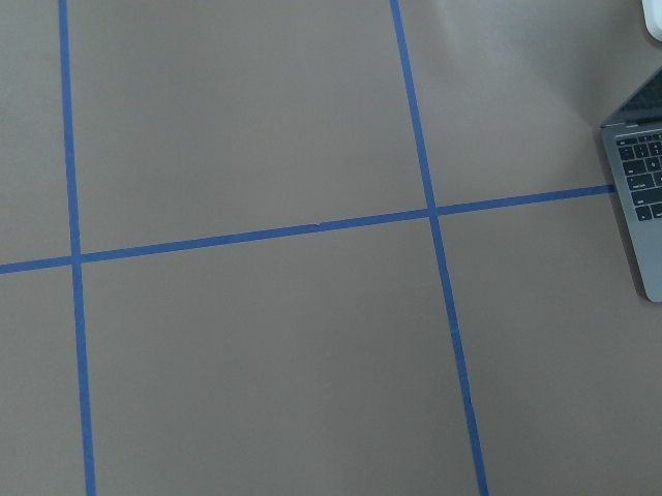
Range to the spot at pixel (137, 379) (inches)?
Its depth is about 20.2 inches.
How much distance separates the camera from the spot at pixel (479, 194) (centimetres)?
About 56.1 centimetres from the camera.
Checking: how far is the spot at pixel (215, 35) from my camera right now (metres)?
Maybe 0.580 metres.
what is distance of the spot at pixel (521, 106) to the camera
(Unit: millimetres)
581 millimetres, roughly.
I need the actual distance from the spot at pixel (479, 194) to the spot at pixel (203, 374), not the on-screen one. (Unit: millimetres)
approx 372 millimetres
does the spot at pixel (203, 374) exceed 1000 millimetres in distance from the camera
nope
